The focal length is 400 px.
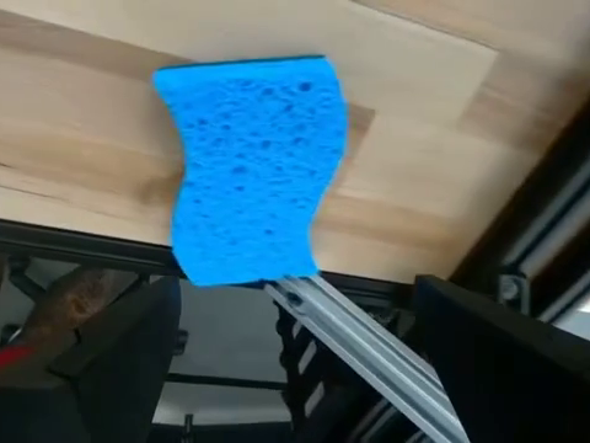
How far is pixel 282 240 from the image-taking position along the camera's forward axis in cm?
19.1

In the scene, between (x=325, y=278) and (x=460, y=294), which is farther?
(x=325, y=278)

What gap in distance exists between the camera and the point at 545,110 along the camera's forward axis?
0.184 metres

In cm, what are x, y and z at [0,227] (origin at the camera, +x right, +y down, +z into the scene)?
(-14.5, 0.3, 18.3)

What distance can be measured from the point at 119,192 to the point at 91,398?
0.142 metres

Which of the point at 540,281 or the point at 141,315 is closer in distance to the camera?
the point at 141,315

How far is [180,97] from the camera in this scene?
14.4 centimetres

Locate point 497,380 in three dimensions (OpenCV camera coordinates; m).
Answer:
(0.038, 0.030, 0.077)

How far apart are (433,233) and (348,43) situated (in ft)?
0.383

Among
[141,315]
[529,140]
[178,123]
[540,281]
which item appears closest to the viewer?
[141,315]

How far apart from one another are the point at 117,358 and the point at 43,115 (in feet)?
0.439

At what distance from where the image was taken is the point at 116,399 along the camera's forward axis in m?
0.067

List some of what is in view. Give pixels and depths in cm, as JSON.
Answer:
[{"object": "blue sponge", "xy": [248, 166], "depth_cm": 16.4}]

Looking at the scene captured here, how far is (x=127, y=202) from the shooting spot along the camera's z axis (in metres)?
0.188

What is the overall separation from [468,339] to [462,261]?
0.167m

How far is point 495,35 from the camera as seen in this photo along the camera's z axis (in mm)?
160

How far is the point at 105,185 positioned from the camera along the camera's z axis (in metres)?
0.180

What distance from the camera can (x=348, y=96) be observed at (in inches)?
6.61
